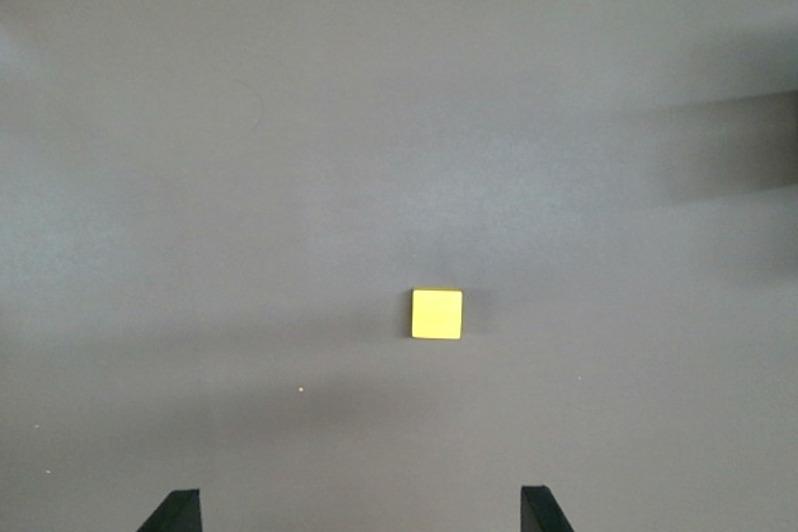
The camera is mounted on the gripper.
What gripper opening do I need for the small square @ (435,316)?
2.1 inches.
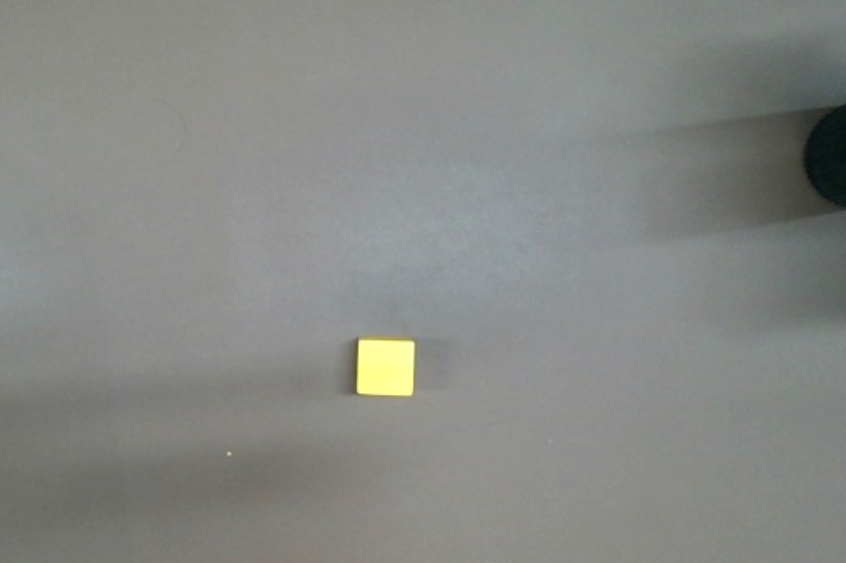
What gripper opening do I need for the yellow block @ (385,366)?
2.0 inches.
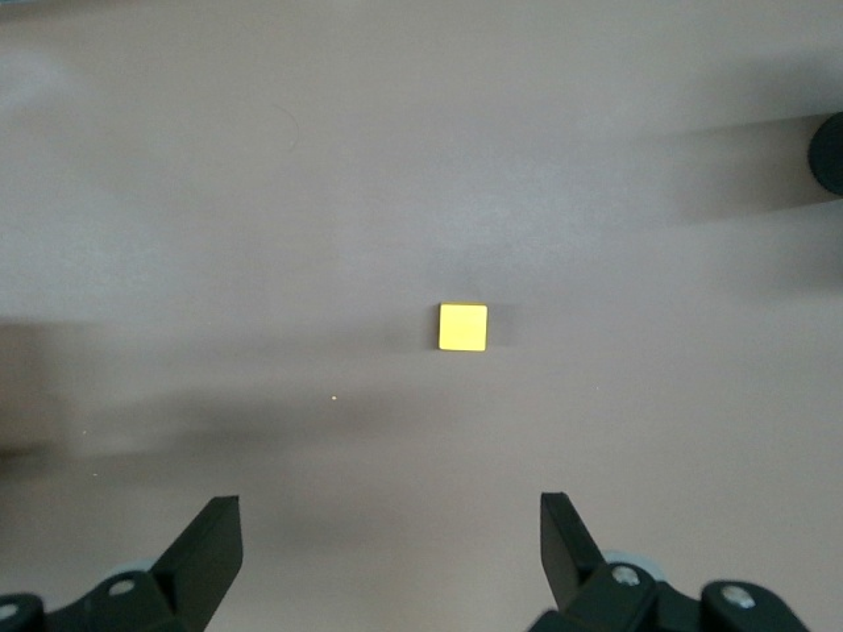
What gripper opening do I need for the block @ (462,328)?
2.2 inches.
